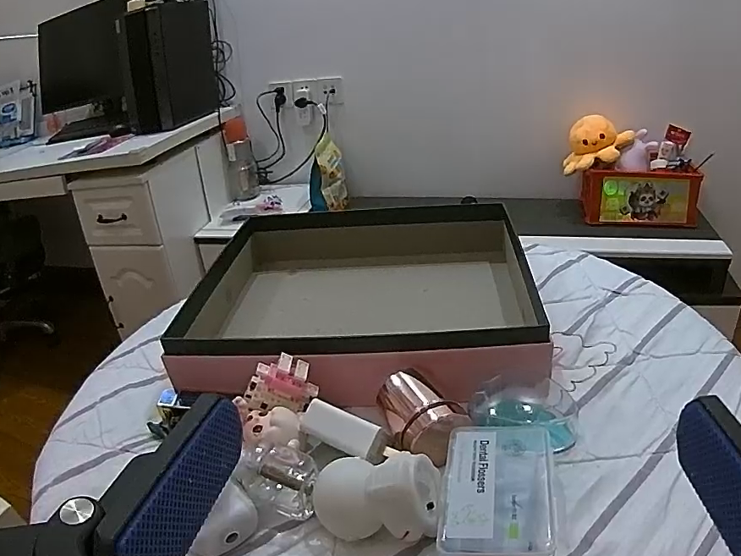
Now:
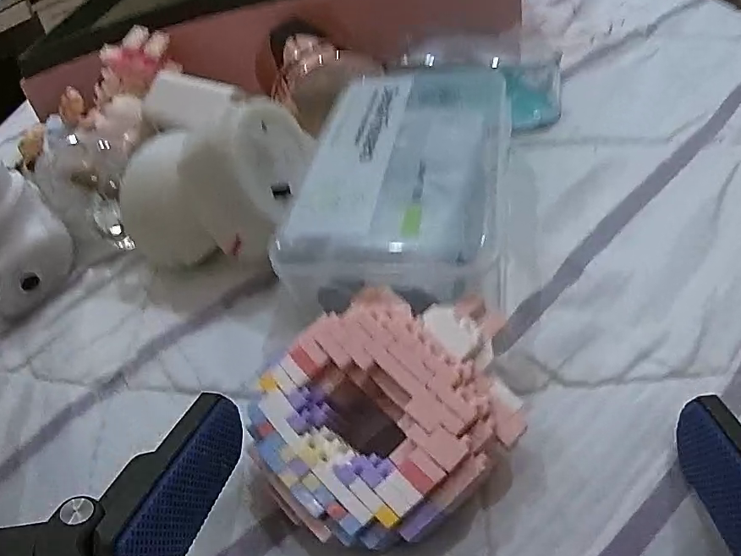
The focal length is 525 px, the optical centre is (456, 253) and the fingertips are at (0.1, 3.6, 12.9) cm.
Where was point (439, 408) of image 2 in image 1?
out of view
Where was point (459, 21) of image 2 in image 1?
[512, 376]
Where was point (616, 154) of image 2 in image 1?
[610, 468]
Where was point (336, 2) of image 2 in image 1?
[431, 357]
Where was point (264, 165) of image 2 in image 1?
[425, 494]
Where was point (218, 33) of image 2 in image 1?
[346, 368]
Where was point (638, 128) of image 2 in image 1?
[624, 446]
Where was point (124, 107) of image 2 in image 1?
[284, 419]
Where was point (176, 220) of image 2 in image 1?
[362, 519]
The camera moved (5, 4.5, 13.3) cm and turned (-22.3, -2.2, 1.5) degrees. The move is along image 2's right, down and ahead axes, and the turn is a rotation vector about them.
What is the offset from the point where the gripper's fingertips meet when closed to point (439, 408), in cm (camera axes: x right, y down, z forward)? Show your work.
Match in image 1: out of view, so can't triangulate
Depth ≈ 10.0 cm
Right of the camera = (x - centre x) × depth / focal length = (439 - 456) × 10.0 / 525 = -0.3 cm
Down from the camera = (y - centre y) × depth / focal length = (408 - 253) × 10.0 / 525 = 3.0 cm
From the fingertips = (right, down, depth) - fingertips = (-0.3, 3.0, 10.0) - (0.1, 3.6, 12.9) = (-0.4, -0.6, -2.9) cm
Between the fingers? maybe
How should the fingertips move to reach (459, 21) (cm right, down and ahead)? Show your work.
Match in image 1: (512, 376)
Lens distortion: too large to triangulate
Depth ≈ 21.7 cm
Right of the camera ≈ 0.1 cm
Down from the camera ≈ -10.3 cm
From the fingertips = (right, down, depth) - fingertips = (0.1, -10.3, 21.7) - (0.1, 3.6, 12.9) = (0.0, -13.9, 8.8) cm
Between the fingers? no
